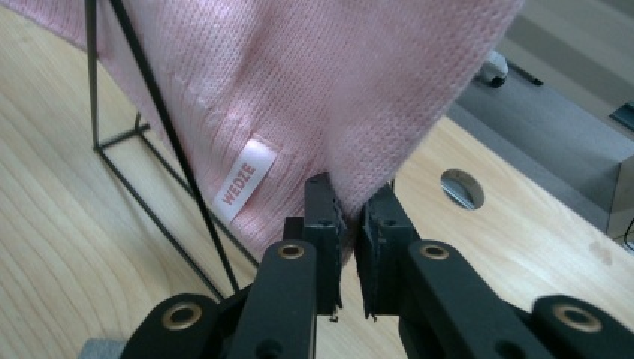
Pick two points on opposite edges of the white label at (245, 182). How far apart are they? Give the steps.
Actual size ≈ 1.3 cm
Edges: (229, 172), (255, 188)
Size in the image = √((255 - 229)² + (188 - 172)²) = 31 px
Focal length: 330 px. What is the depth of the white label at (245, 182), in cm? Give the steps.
Distance = focal length × actual size / size in the image = 330 × 1.3 / 31 = 13.8 cm
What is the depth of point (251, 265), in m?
0.231
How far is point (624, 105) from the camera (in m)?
0.992
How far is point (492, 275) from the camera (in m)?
0.279
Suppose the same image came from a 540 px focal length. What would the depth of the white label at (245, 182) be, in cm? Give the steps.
Distance = focal length × actual size / size in the image = 540 × 1.3 / 31 = 22.6 cm
